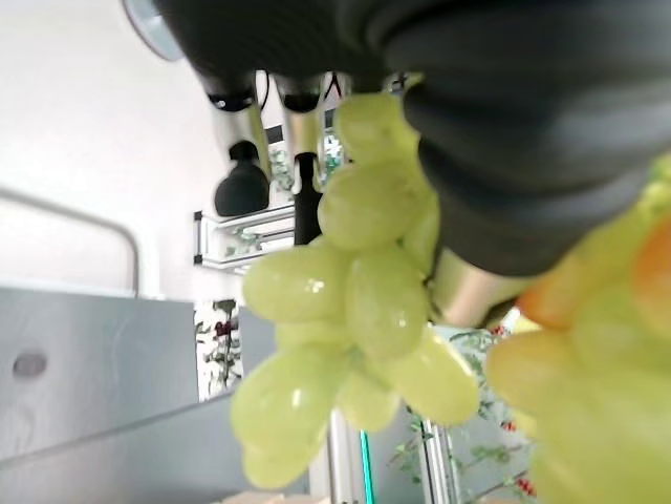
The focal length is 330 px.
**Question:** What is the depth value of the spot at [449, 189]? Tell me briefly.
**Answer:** The camera is separated from the spot at [449, 189] by 6.7cm.

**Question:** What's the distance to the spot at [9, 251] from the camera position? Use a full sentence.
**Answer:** The spot at [9, 251] has a depth from the camera of 56.4cm.

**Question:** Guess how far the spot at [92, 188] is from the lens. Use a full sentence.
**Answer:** From the viewpoint of this photo, the spot at [92, 188] is 74.1cm away.

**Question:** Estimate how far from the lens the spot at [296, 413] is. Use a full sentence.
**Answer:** Along the camera's viewing axis, the spot at [296, 413] is 10.0cm out.

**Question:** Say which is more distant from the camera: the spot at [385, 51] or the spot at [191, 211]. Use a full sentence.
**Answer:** For the spot at [385, 51] versus the spot at [191, 211], the deeper object is the spot at [191, 211].

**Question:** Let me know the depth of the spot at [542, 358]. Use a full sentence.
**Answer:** In this image, the depth of the spot at [542, 358] is roughly 8.5cm.

